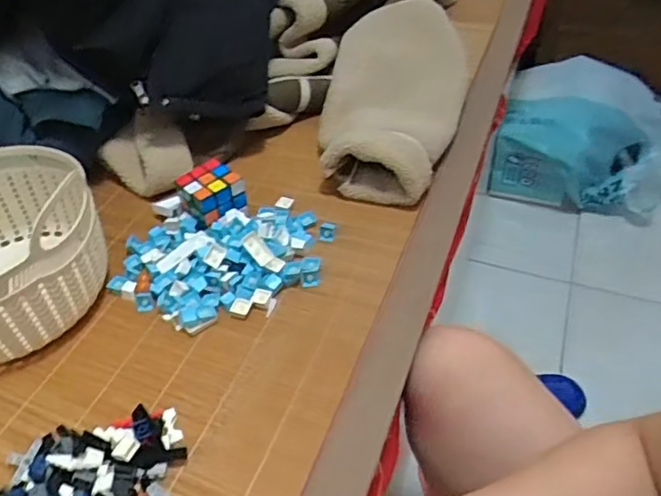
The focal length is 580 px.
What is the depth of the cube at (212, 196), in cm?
68.3
